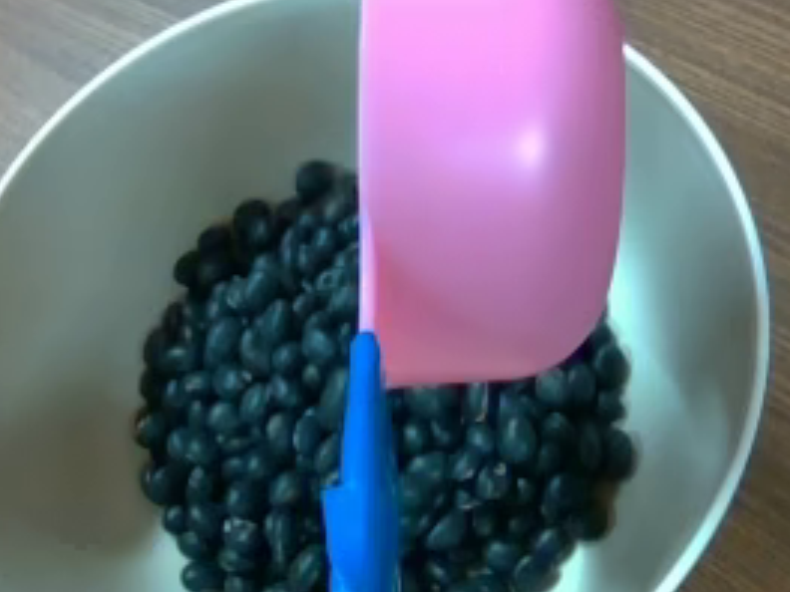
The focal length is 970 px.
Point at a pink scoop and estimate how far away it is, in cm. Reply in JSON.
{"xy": [489, 31], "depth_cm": 12.4}
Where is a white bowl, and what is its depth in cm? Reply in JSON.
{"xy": [184, 136], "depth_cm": 24.1}
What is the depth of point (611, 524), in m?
0.22
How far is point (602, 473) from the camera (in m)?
0.22
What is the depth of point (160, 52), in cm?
22.5
